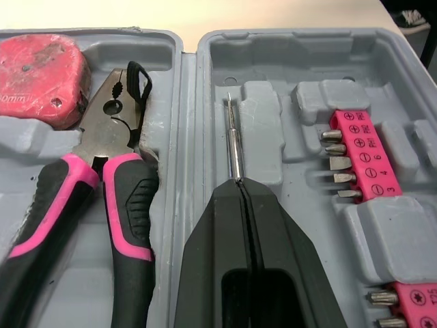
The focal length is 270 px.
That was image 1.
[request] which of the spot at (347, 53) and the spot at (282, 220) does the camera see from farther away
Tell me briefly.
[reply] The spot at (347, 53) is more distant.
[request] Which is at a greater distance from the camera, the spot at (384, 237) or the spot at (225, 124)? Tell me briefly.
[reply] The spot at (225, 124) is the farther one.
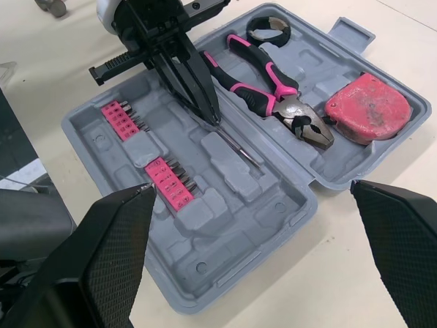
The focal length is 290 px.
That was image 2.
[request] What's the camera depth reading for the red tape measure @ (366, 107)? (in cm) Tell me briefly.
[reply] The red tape measure @ (366, 107) sits about 22.8cm away.
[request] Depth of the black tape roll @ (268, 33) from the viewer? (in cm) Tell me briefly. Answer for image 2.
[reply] The camera is 29.6cm from the black tape roll @ (268, 33).
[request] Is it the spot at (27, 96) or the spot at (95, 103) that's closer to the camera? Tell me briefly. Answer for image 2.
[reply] The spot at (95, 103).
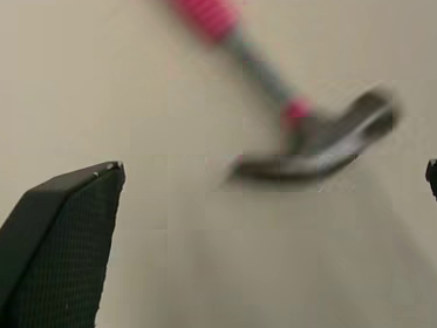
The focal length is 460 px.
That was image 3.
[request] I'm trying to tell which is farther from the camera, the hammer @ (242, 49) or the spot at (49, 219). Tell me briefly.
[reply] The hammer @ (242, 49) is more distant.
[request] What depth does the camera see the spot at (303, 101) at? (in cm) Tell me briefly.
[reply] It's roughly 19.7cm from the lens.
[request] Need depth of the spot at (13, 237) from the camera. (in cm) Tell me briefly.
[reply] 6.7cm, roughly.
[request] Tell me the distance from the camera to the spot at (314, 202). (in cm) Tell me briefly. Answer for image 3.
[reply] The depth is 17.8cm.
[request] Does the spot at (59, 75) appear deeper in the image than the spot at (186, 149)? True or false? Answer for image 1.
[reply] True
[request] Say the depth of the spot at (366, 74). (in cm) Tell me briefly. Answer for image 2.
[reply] I'd say 24.5cm.
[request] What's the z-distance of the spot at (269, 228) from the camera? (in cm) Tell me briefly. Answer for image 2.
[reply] 20.1cm.
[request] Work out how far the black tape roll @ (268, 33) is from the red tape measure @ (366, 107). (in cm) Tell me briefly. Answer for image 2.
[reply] Approximately 13.1cm.
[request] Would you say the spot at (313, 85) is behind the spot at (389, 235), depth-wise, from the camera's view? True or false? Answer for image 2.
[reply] True
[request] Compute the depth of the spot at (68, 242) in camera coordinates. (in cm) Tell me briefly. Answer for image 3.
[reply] It's roughly 7.4cm from the lens.
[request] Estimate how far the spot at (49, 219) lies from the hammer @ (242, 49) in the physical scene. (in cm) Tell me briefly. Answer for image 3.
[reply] Straight line: 15.2cm.
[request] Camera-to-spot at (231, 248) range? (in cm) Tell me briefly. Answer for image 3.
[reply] Depth: 16.7cm.
